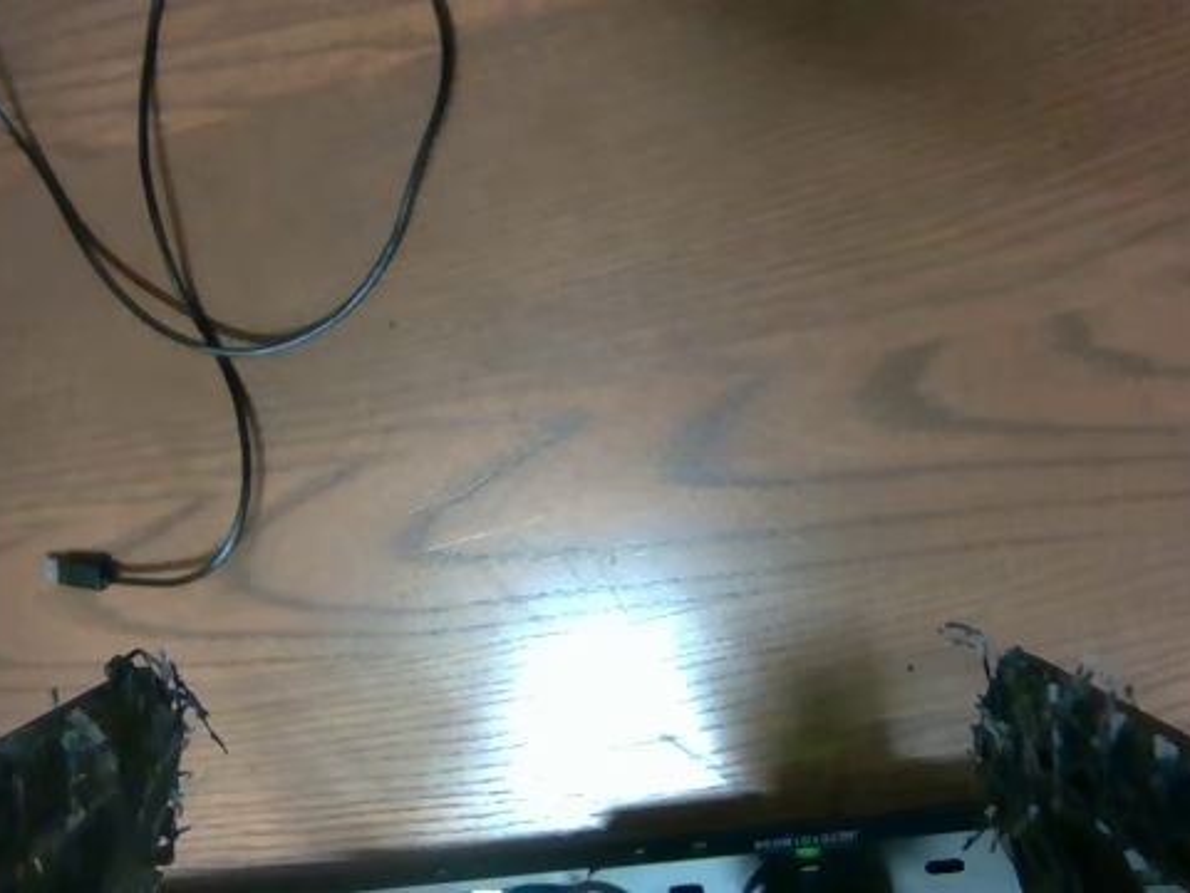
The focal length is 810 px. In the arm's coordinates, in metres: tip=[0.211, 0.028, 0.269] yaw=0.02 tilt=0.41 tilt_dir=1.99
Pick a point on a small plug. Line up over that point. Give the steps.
Small plug: pixel (75, 569)
Going straight down, the gripper lands at: (662, 489)
Offset right in the image ≈ -0.306 m
Offset up in the image ≈ -0.051 m
Image right, in the arm's axes = (cos(yaw), sin(yaw)) = (cos(0.02), sin(0.02)) = (1.000, 0.020)
Image up, in the arm's axes = (-sin(yaw), cos(yaw)) = (-0.020, 1.000)
Move = offset right × image right + offset up × image up = -0.306 × (1.000, 0.020) + (-0.051) × (-0.020, 1.000) = (-0.305, -0.057) m
Goal = tip + move = (0.211, 0.028) + (-0.305, -0.057) = (-0.094, -0.029) m
Distance to move = √((-0.305)² + (-0.057)²) = 0.310 m
Lined up already (within 0.02 m)? 0.310 ≥ 0.02, so no
